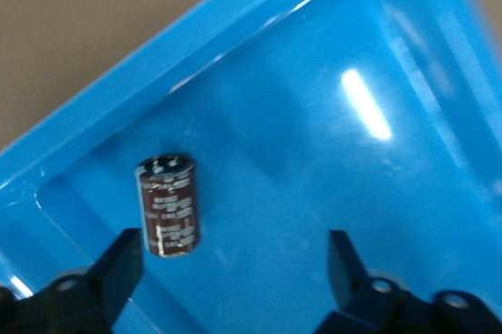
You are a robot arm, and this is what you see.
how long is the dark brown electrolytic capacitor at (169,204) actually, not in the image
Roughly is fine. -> 52 mm.
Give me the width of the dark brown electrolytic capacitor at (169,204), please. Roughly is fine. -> 27 mm.
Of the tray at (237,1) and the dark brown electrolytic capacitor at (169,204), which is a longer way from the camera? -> The dark brown electrolytic capacitor.
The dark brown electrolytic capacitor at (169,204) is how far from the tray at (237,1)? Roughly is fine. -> 98 mm.
